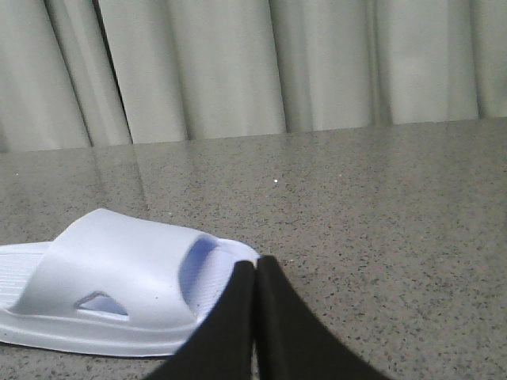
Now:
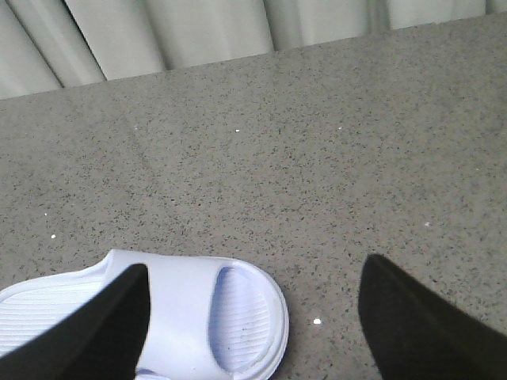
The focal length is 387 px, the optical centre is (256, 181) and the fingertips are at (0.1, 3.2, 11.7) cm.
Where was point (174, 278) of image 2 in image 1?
[150, 234]
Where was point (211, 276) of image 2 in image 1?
[189, 238]
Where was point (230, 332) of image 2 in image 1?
[204, 293]
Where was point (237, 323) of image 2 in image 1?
[212, 287]
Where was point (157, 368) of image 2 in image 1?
[117, 294]
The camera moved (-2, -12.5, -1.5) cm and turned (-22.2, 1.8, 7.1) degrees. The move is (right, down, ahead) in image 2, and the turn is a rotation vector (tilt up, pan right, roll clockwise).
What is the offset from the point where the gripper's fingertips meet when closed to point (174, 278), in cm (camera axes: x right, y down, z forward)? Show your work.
Same point in image 1: (150, 234)
Lens distortion: small
With the camera's turn undone = (150, 234) rotated by (22.2, -1.8, -7.1) degrees = (133, 96)
Shift in y = 96 - 278 = -182 px
Pixels from centre = 96 - 181 = -85 px
Depth = (focal length × move down - pixels from centre × move ahead) / shift = (387 × (-12.5) - (-85) × (-1.5)) / (-182) = (-4837.5 - 127.5) / (-182) = -4965 / (-182) = 27.3 cm
Right of the camera = (x - centre x) × depth / focal length = (174 - 256) × 27.3 / 387 = -5.8 cm
Down from the camera = (y - centre y) × depth / focal length = (278 - 181) × 27.3 / 387 = 6.8 cm
From the fingertips = (right, down, depth) - fingertips = (-5.8, 6.8, 27.3) - (0.1, 3.2, 11.7) = (-5.9, 3.6, 15.6) cm
Between the fingers? no
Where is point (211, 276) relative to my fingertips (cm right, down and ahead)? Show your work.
Same point in image 1: (189, 238)
Lens distortion: small
With the camera's turn undone = (189, 238) rotated by (22.2, -1.8, -7.1) degrees = (173, 95)
Shift in y = 95 - 276 = -181 px
Pixels from centre = 95 - 181 = -86 px
Depth = (focal length × move down - pixels from centre × move ahead) / shift = (387 × (-12.5) - (-86) × (-1.5)) / (-181) = (-4837.5 - 129) / (-181) = -4966.5 / (-181) = 27.4 cm
Right of the camera = (x - centre x) × depth / focal length = (211 - 256) × 27.4 / 387 = -3.2 cm
Down from the camera = (y - centre y) × depth / focal length = (276 - 181) × 27.4 / 387 = 6.7 cm
From the fingertips = (right, down, depth) - fingertips = (-3.2, 6.7, 27.4) - (0.1, 3.2, 11.7) = (-3.3, 3.5, 15.7) cm
Between the fingers? no
